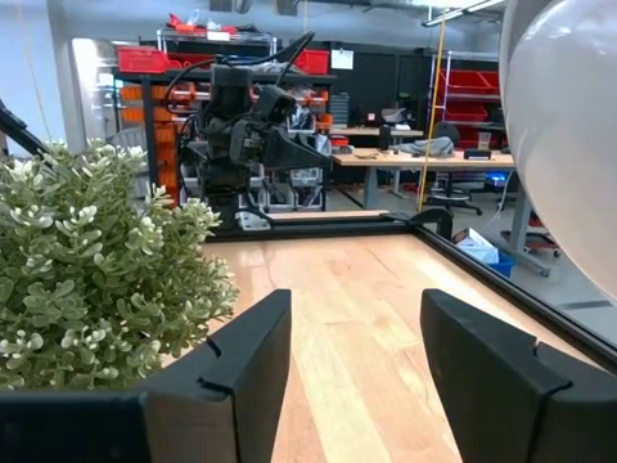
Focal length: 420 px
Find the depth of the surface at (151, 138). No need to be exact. approximately 2.5 m
